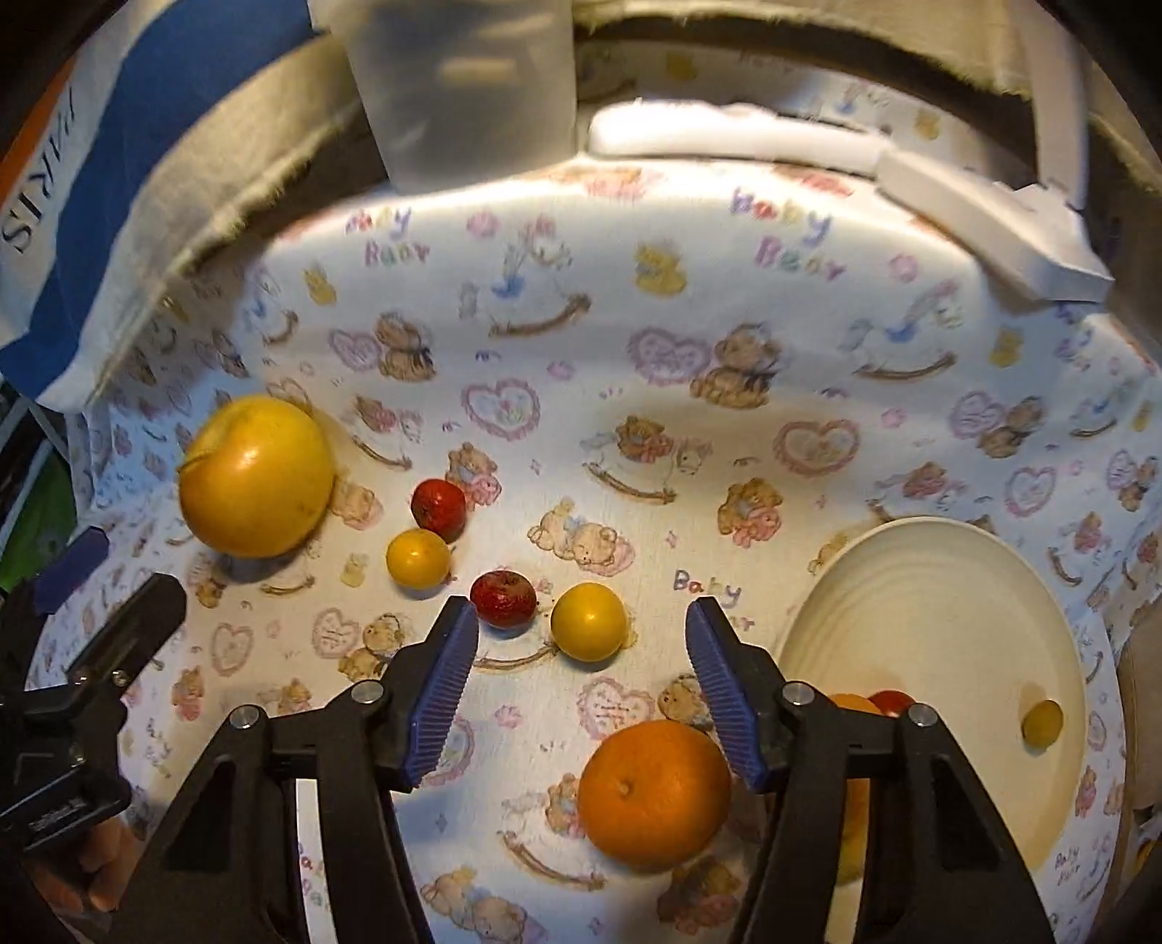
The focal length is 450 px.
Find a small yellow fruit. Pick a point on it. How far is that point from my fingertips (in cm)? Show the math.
Where the fingertips would meet: pixel (584, 613), depth ≈ 12.9 cm
Small yellow fruit: pixel (588, 622), depth ≈ 15.4 cm
Ahead = object depth - fingertip depth = 15.4 - 12.9 = 2.5 cm
Right of the fingertips ≈ 0.2 cm
Down from the fingertips ≈ 1.0 cm
Total distance = √(ahead² + right² + down²) = √(2.5² + 0.2² + 1.0²) = 2.7 cm
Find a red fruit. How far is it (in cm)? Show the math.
Pixel: (504, 598)
Edges: (472, 583), (533, 616)
Size in the image = √((533 - 472)² + (616 - 583)²) = 69 px
True size ≈ 2.7 cm
Depth = focal length × true size / size in the image = 450 × 2.7 / 69 = 17.6 cm
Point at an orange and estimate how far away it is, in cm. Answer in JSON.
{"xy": [653, 793], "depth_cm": 10.2}
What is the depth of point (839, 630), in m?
0.155
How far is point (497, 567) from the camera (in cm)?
19.6
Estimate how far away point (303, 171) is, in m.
0.118
